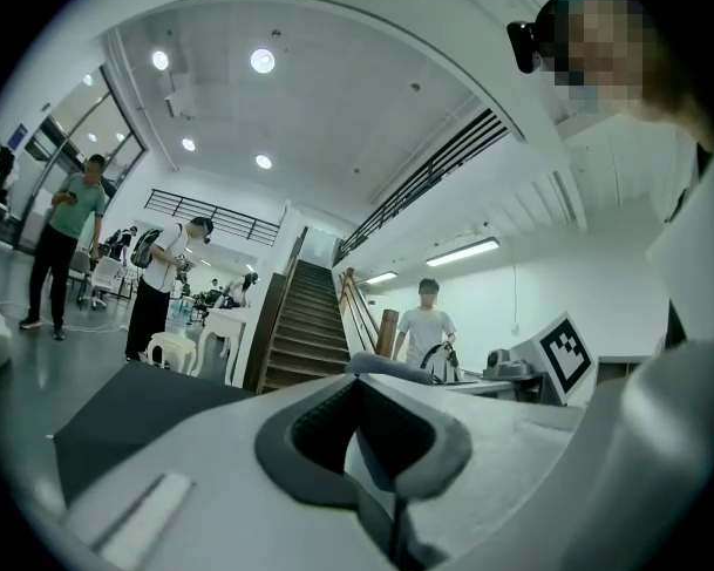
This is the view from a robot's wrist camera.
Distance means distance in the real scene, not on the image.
Q1. Could you work out the distance between the spot at 314,298 and the spot at 212,315?
A1. 2.39 m.

Q2. which is deeper the spot at 242,383 or the spot at 420,259
A2. The spot at 420,259.

Q3. What's the depth to the spot at 314,298?
A3. 3.83 m.

